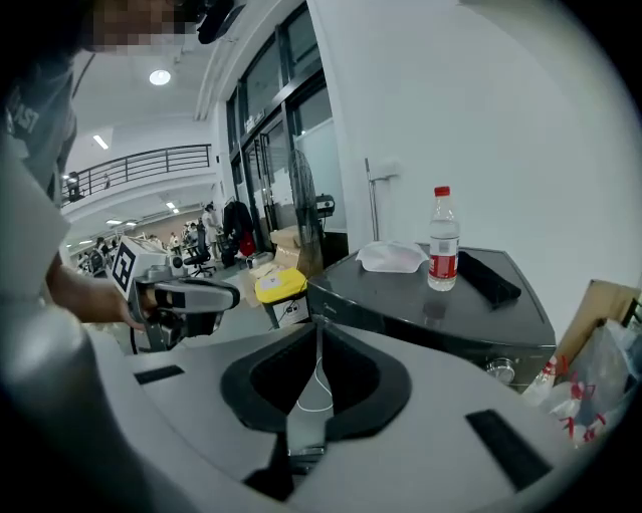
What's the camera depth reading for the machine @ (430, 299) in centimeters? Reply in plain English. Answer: Estimated at 27.4 cm.
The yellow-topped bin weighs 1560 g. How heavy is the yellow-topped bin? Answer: The yellow-topped bin weighs 1560 g.
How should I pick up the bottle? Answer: Grip it gently around the middle and keep it upright so the thin plastic isn't crushed.
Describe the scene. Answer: A dark grey surface beside a pale wall holds a clear bottle with a red cap, a white item and a black item. On the left, someone holds a gripper-like device with a black-and-white marker on it. Behind them is a large indoor space with glass doors, boxes, a railed upper level and people in the distance.
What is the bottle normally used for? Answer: Holding a drink
